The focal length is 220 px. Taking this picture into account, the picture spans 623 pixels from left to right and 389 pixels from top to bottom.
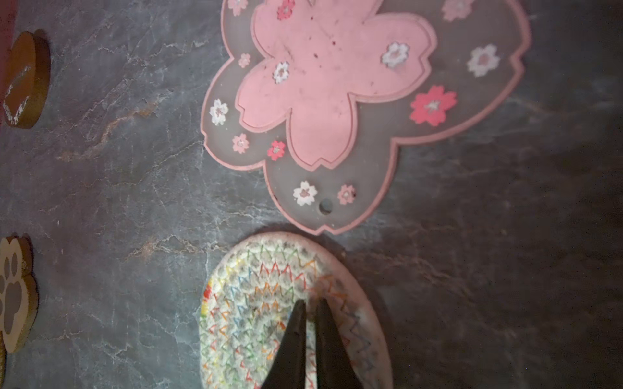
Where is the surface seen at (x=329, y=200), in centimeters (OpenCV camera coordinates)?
(1.0, 0.5, 10.3)

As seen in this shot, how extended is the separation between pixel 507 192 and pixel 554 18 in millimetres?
57

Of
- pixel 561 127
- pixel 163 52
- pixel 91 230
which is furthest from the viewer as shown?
pixel 91 230

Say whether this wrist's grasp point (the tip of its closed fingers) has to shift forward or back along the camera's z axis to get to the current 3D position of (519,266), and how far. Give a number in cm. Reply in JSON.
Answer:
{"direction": "back", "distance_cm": 1.9}

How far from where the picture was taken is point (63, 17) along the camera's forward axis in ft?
0.817

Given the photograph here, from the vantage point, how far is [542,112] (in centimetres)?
7.5

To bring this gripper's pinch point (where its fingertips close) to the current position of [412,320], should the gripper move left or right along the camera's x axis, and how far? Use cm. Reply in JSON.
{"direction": "right", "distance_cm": 4.3}

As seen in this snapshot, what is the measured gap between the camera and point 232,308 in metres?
0.117

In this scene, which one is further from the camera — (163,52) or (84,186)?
(84,186)

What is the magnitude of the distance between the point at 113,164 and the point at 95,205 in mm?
42

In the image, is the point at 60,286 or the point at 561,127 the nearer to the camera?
the point at 561,127

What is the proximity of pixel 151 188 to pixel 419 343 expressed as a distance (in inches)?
7.38

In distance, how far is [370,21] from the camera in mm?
99

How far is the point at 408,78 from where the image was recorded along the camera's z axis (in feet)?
0.299

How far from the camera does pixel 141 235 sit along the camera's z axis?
0.166 meters

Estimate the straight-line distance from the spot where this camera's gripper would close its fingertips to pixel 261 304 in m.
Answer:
0.027

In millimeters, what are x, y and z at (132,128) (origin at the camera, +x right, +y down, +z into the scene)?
(-142, -46, 178)

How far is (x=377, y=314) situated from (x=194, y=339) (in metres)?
0.117

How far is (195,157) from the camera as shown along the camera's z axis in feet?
0.478

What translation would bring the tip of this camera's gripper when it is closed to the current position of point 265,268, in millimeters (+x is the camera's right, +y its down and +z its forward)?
(-20, -13, 15)

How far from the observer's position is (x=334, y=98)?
0.104 m

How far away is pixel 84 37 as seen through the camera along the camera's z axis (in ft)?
0.736

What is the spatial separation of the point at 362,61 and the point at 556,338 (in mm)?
118

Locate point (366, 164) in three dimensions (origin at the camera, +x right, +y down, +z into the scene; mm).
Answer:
(26, -10, 97)

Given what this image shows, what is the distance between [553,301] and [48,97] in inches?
17.58

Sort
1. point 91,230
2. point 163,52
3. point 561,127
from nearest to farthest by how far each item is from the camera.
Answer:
point 561,127 → point 163,52 → point 91,230

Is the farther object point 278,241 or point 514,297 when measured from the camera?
point 278,241
